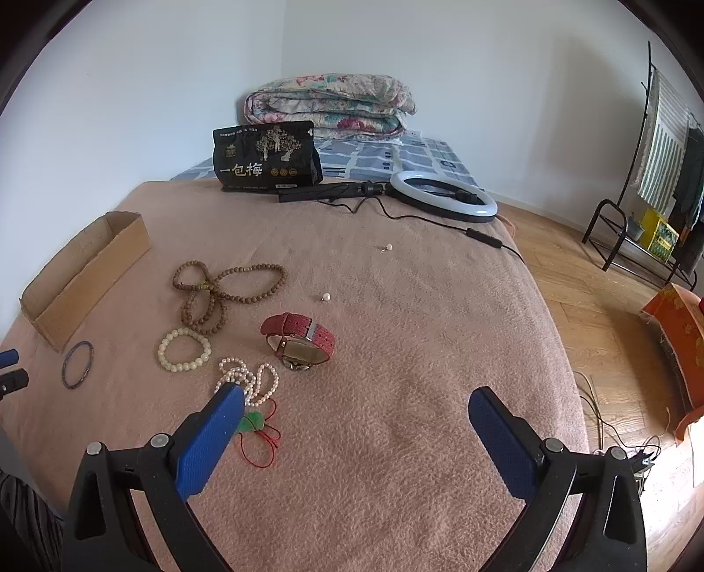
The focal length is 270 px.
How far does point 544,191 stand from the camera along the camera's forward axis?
4.516ft

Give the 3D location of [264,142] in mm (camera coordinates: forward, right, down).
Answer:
(448, -178, -324)

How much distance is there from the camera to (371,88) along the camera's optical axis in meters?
0.823

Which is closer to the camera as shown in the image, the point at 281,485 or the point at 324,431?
the point at 281,485

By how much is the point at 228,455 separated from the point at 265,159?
51.3cm

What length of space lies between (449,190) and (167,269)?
26.06 inches

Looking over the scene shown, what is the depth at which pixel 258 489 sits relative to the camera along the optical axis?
159 millimetres

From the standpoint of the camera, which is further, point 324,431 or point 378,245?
point 378,245

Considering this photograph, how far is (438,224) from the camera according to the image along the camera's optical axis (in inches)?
18.10

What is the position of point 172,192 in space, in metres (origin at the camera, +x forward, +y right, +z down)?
(0.536, -0.464, -0.290)

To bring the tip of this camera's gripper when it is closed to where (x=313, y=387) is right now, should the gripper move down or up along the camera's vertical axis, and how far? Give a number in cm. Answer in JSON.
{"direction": "down", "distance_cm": 3.5}

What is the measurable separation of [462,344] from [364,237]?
22.2cm

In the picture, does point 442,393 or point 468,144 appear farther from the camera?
point 468,144

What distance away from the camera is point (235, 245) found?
0.372m

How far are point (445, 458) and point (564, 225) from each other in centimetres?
205.5

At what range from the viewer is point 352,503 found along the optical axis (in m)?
0.158

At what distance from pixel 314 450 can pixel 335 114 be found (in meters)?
1.216

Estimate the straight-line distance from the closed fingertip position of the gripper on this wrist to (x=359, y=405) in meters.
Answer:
0.100

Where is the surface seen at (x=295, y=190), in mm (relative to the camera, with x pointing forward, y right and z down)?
(474, -111, -219)

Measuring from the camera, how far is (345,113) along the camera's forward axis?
3.113ft

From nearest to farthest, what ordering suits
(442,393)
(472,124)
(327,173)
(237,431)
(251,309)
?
(237,431)
(442,393)
(251,309)
(327,173)
(472,124)

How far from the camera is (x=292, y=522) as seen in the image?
5.63 inches

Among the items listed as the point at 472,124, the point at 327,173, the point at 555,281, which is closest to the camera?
the point at 327,173

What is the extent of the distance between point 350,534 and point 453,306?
26.2cm

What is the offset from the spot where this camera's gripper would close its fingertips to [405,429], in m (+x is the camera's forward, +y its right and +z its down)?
(0.075, 0.041, 0.065)

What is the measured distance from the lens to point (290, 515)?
14.7 centimetres

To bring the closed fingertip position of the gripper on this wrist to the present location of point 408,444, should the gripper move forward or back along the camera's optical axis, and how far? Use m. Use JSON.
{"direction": "forward", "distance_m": 0.064}
